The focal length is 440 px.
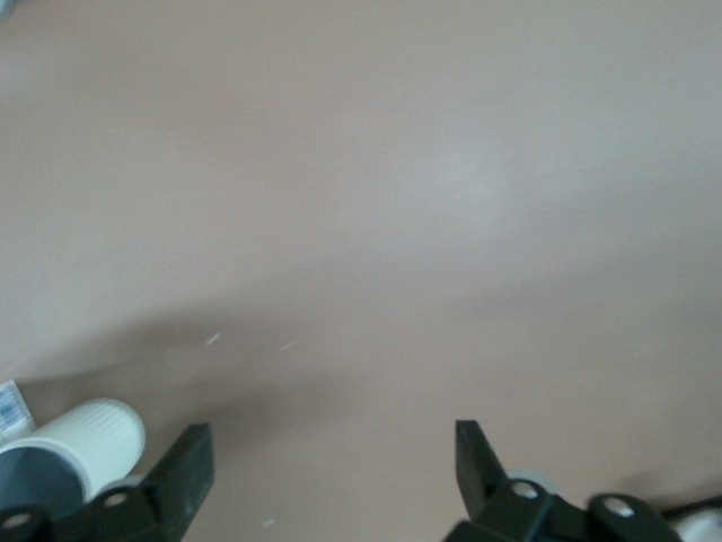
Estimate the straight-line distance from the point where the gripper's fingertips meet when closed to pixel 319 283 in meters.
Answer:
0.246

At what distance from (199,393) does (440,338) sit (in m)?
0.230

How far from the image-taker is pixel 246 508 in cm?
40.9

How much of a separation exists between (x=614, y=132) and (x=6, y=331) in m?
0.589

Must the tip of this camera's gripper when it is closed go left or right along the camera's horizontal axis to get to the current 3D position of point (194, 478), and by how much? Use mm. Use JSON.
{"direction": "left", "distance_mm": 41}

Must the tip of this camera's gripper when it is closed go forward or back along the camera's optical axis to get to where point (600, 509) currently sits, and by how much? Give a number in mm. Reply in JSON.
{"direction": "back", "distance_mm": 68}

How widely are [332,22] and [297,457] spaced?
1.320ft

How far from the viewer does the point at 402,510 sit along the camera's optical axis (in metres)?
0.420

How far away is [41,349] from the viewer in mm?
388

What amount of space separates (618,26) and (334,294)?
1.210 feet

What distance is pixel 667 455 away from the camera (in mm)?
436

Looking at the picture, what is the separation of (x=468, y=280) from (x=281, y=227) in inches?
7.14

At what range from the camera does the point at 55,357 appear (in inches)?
15.32

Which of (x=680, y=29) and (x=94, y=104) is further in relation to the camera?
(x=680, y=29)

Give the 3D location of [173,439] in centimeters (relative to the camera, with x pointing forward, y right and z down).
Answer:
(40.1, -17.6, 15.4)

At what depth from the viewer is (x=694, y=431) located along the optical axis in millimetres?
436

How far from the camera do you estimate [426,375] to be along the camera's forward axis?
415mm

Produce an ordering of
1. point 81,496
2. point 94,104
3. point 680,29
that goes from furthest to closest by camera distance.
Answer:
point 680,29, point 94,104, point 81,496

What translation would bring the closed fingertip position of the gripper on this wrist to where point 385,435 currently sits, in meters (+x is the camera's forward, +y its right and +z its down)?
(0.251, 0.031, 0.095)

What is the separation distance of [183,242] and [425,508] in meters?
0.341

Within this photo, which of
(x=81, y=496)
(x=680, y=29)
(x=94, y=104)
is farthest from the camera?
(x=680, y=29)

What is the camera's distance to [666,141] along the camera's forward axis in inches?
16.49

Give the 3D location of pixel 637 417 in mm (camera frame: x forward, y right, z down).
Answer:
(432, 274, 144)

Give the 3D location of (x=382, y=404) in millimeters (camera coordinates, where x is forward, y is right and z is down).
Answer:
(413, 18, 125)

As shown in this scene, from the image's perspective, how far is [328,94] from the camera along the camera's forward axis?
394 millimetres
